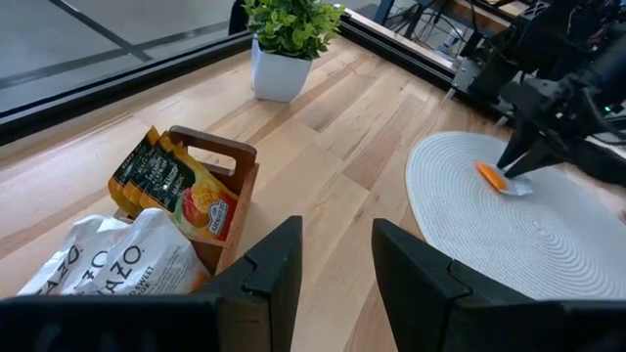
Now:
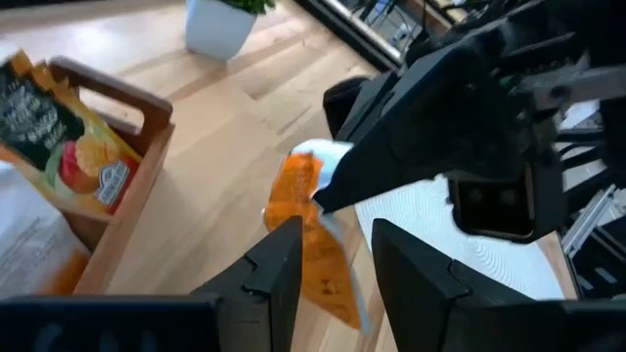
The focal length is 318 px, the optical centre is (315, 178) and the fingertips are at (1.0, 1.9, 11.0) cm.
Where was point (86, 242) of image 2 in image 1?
[206, 265]
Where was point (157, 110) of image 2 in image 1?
[245, 154]
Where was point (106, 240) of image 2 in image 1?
[222, 260]
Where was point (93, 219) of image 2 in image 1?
[212, 244]
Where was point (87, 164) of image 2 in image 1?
[200, 204]
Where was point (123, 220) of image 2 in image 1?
[232, 244]
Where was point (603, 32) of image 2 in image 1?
out of view
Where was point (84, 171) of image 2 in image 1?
[198, 209]
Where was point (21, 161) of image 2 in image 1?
[160, 206]
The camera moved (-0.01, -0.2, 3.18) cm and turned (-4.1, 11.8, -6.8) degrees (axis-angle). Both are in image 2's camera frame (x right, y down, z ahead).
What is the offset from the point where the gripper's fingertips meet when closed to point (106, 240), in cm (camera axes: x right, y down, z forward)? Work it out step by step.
Match in image 1: (222, 260)
Lens distortion: small, but the parallax is too slight for a reliable depth
Depth by eye ≈ 15.5 cm
Right of the camera = (x - centre x) * depth / focal length = (106 - 315) * 15.5 / 318 = -10.2 cm
Down from the camera = (y - centre y) * depth / focal length = (240 - 178) * 15.5 / 318 = 3.0 cm
From the fingertips = (right, down, depth) - fingertips = (-10.2, 3.0, 15.5) - (1.0, 1.9, 11.0) = (-11.2, 1.1, 4.5) cm
Would closing now pinch that exact spot? no
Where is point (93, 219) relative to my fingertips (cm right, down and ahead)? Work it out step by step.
Match in image 1: (212, 244)
Lens distortion: small, but the parallax is too slight for a reliable depth
Depth by eye ≈ 16.0 cm
Right of the camera = (x - centre x) * depth / focal length = (93 - 315) * 16.0 / 318 = -11.2 cm
Down from the camera = (y - centre y) * depth / focal length = (219 - 178) * 16.0 / 318 = 2.1 cm
From the fingertips = (right, down, depth) - fingertips = (-11.2, 2.1, 16.0) - (1.0, 1.9, 11.0) = (-12.2, 0.2, 5.0) cm
Would closing now pinch that exact spot? no
